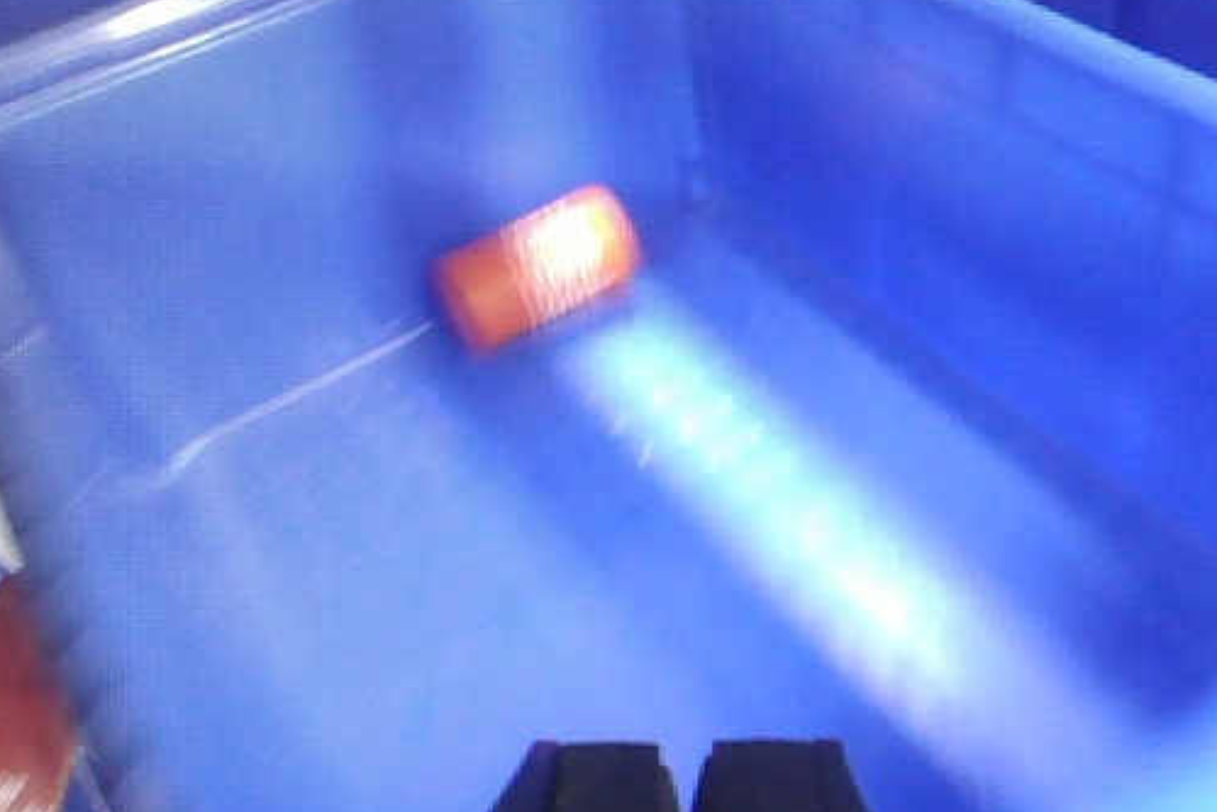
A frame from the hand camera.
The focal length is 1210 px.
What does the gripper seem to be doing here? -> Picking from or placing into a container
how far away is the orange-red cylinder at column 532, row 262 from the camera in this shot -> The orange-red cylinder at column 532, row 262 sits about 20.9 in away.
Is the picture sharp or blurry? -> Blurry
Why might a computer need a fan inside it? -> A fan moves air over the parts to carry away heat so they don't get too hot.
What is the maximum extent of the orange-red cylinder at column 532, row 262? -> About 3.7 in, I think.
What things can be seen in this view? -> There is an orange-red cylinder in a blue bin, two dark gripper tips, and part of a reddish object at the left edge.
